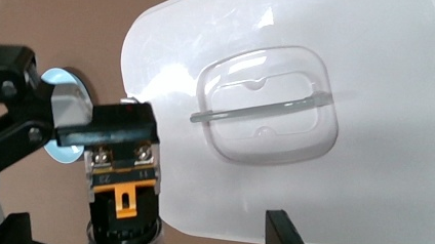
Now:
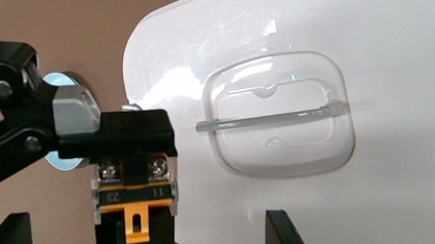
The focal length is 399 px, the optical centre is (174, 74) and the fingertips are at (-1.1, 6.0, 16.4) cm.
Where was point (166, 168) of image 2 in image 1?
[150, 153]
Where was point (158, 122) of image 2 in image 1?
[142, 114]
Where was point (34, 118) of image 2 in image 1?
[35, 113]
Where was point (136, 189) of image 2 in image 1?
[125, 172]
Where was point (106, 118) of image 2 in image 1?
[97, 111]
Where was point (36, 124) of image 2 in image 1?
[37, 118]
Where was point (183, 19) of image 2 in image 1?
[177, 17]
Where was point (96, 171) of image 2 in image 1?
[90, 157]
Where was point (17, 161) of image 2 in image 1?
[22, 150]
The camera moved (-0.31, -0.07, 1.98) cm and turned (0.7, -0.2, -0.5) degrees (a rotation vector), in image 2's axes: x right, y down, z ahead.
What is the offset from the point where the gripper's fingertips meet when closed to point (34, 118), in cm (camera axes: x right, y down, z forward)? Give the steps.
In image 1: (35, 113)
Lens distortion: small
Without the rotation = (35, 113) rotated by (-0.7, 0.2, 0.5) degrees = (36, 117)
Parallax in x = 36 - 34 = 2 px, too small to triangulate
Estimated depth ≈ 14.4 cm
Right of the camera = (x - centre x) * depth / focal length = (34 - 174) * 14.4 / 399 = -5.1 cm
Down from the camera = (y - centre y) * depth / focal length = (118 - 74) * 14.4 / 399 = 1.6 cm
From the fingertips = (right, down, depth) - fingertips = (-5.1, 1.6, 14.4) - (-1.1, 6.0, 16.4) = (-4.0, -4.4, -2.0) cm
Between the fingers? no
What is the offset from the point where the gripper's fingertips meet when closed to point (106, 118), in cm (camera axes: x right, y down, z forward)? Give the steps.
In image 1: (97, 111)
Lens distortion: small
Without the rotation = (97, 111) rotated by (-0.7, 0.2, 0.5) degrees = (98, 115)
Parallax in x = 98 - 106 = -8 px, too small to triangulate
Estimated depth ≈ 16.1 cm
Right of the camera = (x - centre x) * depth / focal length = (106 - 174) * 16.1 / 399 = -2.7 cm
Down from the camera = (y - centre y) * depth / focal length = (118 - 74) * 16.1 / 399 = 1.8 cm
From the fingertips = (right, down, depth) - fingertips = (-2.7, 1.8, 16.1) - (-1.1, 6.0, 16.4) = (-1.6, -4.2, -0.3) cm
Between the fingers? no
